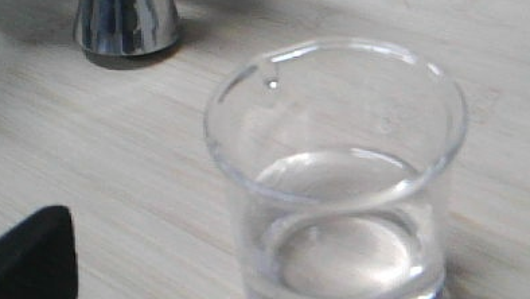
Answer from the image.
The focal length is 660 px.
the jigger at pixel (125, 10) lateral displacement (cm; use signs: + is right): -6.9
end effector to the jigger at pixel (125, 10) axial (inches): 5.2
